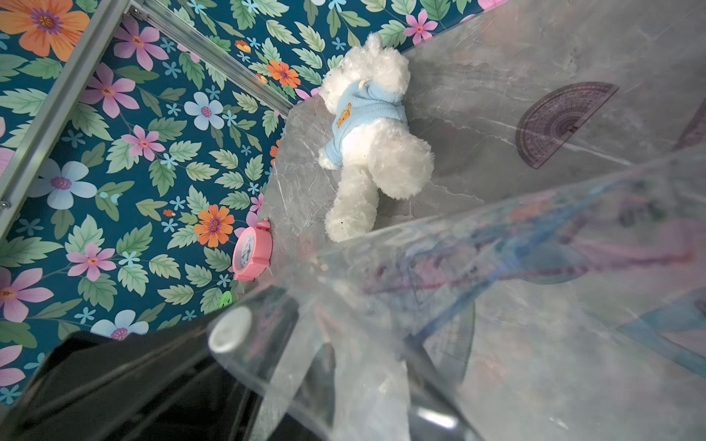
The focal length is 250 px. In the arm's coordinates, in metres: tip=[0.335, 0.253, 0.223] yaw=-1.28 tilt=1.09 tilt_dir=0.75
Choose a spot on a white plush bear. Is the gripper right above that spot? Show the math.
White plush bear: at (386, 158)
Going straight down, the gripper lands at: (506, 350)
Offset right in the image ≈ -0.048 m
Offset up in the image ≈ 0.166 m
Image right, in the arm's axes = (cos(yaw), sin(yaw)) = (cos(-1.28), sin(-1.28)) = (0.287, -0.958)
Image up, in the arm's axes = (-sin(yaw), cos(yaw)) = (0.958, 0.287)
Move = offset right × image right + offset up × image up = -0.048 × (0.287, -0.958) + 0.166 × (0.958, 0.287) = (0.145, 0.094) m
Target = tip + move = (0.335, 0.253) + (0.145, 0.094) = (0.480, 0.347) m
Length of the move = √(0.145² + 0.094²) = 0.173 m
Lined up (within 0.02 m)? 0.173 ≥ 0.02, so no
